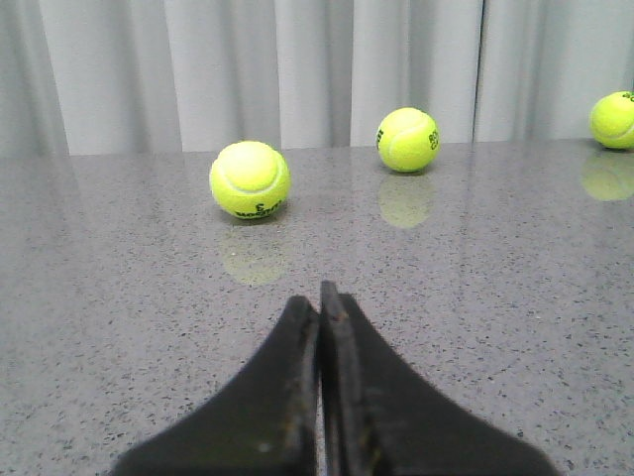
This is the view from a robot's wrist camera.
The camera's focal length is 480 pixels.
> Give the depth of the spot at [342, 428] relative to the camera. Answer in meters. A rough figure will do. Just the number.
0.08
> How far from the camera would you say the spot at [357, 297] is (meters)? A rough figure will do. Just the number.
0.30
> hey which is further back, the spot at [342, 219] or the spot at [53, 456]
spot at [342, 219]
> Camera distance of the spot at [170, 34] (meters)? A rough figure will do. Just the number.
0.63
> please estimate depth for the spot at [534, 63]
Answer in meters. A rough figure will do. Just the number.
0.64
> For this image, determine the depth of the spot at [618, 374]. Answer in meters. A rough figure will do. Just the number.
0.23
